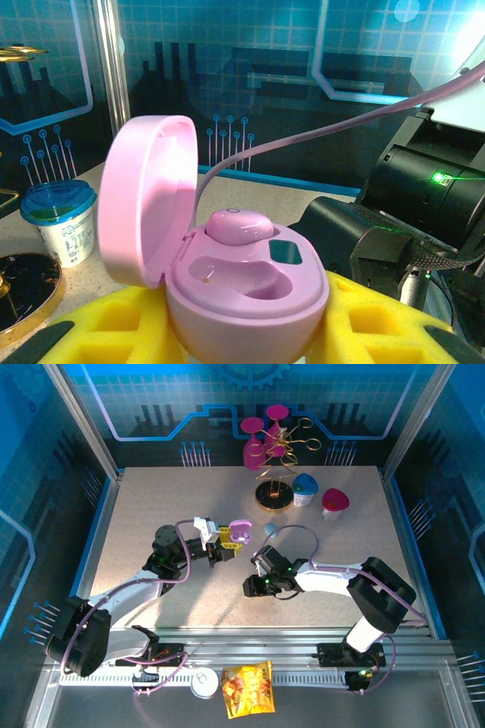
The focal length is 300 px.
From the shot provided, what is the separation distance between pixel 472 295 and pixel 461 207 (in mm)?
334

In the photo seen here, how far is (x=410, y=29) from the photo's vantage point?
0.580 m

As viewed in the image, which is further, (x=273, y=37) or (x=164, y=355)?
(x=273, y=37)

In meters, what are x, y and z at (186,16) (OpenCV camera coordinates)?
(-0.127, -0.374, 0.676)

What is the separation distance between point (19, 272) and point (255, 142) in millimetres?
534

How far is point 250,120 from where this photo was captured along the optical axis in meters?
0.740

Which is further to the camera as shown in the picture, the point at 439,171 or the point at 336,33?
the point at 336,33

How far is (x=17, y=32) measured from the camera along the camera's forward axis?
1.773ft

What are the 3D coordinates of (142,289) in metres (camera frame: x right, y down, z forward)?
(-0.024, 0.026, 0.072)

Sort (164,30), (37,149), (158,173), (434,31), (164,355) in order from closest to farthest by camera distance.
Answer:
1. (164,355)
2. (158,173)
3. (434,31)
4. (37,149)
5. (164,30)

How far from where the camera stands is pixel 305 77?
0.664 meters

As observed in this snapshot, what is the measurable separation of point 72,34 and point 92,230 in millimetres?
449

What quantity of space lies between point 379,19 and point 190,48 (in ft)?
1.339

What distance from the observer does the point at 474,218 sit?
167 millimetres

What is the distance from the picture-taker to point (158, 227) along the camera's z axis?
0.085 m

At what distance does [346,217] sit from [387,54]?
58.7 centimetres

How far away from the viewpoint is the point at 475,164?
17.3cm

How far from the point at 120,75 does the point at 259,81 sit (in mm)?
359

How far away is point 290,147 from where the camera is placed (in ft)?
2.431

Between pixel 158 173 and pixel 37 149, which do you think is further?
pixel 37 149

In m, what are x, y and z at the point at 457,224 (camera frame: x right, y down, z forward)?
(0.122, 0.024, 0.171)

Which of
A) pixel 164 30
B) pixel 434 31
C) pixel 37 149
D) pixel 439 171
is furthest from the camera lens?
pixel 164 30

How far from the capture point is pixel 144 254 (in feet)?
0.234
